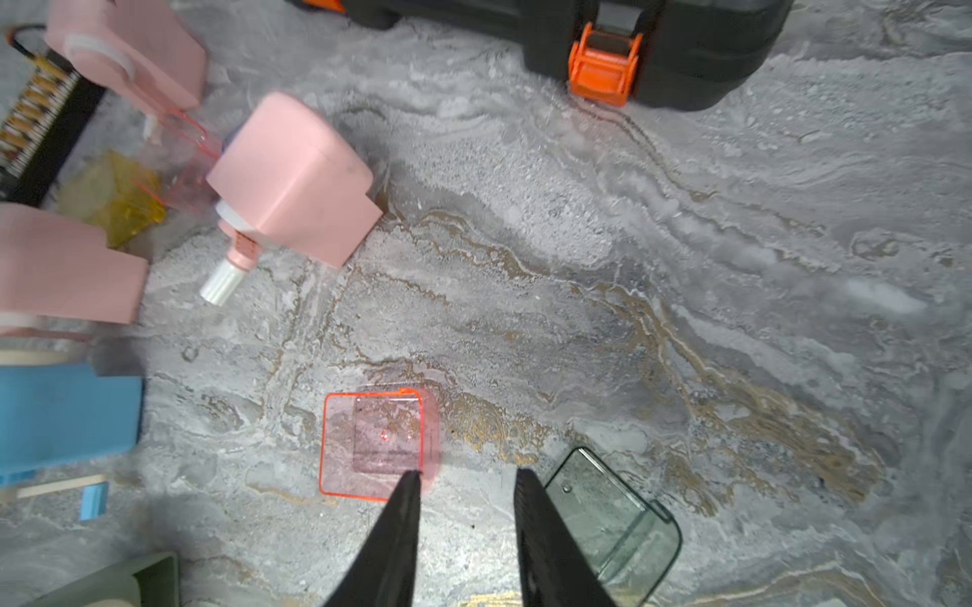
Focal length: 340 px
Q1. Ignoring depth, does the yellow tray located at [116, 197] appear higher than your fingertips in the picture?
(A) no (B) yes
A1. (B)

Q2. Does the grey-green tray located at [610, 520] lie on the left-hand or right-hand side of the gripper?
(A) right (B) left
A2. (A)

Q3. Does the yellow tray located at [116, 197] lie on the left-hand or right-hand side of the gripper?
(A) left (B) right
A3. (A)

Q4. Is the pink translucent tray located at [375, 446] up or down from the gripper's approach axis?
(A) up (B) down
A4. (B)

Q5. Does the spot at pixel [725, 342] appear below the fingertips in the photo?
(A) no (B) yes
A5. (A)

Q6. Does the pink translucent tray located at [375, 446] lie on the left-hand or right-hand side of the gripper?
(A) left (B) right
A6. (A)

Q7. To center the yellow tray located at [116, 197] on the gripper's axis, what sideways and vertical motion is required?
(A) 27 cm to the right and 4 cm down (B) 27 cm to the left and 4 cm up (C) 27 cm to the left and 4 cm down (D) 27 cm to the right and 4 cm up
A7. (B)

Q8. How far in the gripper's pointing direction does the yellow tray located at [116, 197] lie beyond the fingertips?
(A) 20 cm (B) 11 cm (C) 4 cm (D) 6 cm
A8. (A)

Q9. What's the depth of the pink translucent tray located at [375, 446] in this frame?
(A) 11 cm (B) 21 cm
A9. (B)

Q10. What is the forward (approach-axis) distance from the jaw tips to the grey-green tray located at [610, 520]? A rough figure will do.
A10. 5 cm

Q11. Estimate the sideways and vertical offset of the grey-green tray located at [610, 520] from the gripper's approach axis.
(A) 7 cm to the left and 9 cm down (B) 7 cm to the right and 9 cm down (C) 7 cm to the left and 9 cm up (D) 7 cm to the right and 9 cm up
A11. (B)

